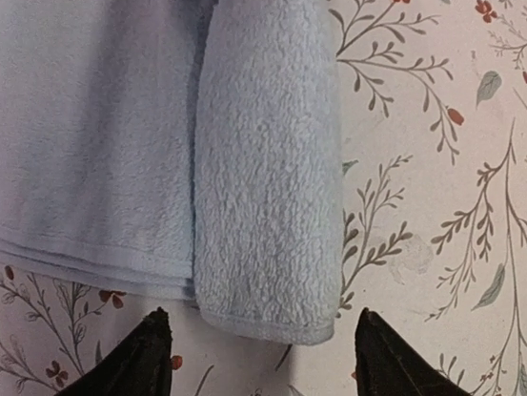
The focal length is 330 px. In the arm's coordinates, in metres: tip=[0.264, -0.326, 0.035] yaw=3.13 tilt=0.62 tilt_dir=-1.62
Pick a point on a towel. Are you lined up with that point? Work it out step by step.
Towel: at (150, 135)
Where the gripper would land if it went straight down: (264, 328)
Offset right in the picture ≈ -0.051 m
Offset up in the picture ≈ 0.071 m
Picture right, in the arm's axes = (cos(yaw), sin(yaw)) = (cos(3.13), sin(3.13)) = (-1.000, 0.012)
Picture up, in the arm's axes = (-sin(yaw), cos(yaw)) = (-0.012, -1.000)
Move = offset right × picture right + offset up × picture up = -0.051 × (-1.000, 0.012) + 0.071 × (-0.012, -1.000) = (0.050, -0.072) m
Goal = tip + move = (0.264, -0.326) + (0.050, -0.072) = (0.314, -0.398) m
Distance to move = √(0.050² + (-0.072)²) = 0.088 m
Lined up (within 0.02 m)? 0.088 ≥ 0.02, so no
